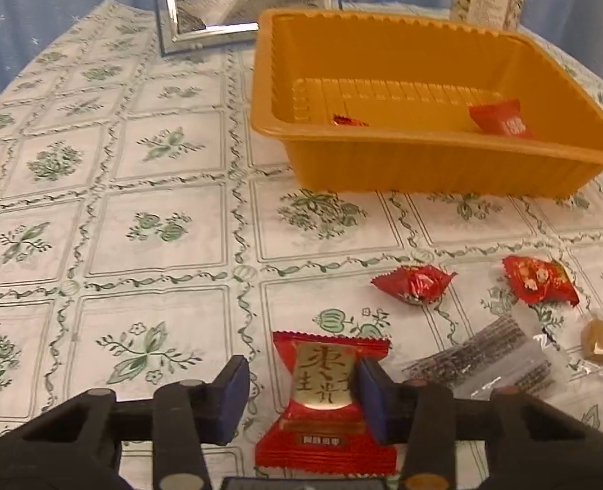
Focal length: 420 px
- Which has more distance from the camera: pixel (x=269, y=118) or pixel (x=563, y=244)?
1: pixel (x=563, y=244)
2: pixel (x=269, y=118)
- 1: pixel (x=563, y=244)
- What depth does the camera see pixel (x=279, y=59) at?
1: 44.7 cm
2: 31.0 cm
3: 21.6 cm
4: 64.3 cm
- 2: 31.0 cm
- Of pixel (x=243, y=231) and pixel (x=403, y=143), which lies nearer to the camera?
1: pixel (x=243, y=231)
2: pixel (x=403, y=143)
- 2: pixel (x=403, y=143)
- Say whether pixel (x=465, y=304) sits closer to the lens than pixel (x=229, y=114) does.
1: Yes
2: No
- 1: Yes
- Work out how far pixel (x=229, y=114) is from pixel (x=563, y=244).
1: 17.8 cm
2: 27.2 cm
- 2: 27.2 cm
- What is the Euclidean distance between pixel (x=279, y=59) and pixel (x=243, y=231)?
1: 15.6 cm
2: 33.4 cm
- 1: 15.6 cm
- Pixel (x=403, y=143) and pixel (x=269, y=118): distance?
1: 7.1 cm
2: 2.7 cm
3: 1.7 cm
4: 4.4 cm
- 1: 7.1 cm
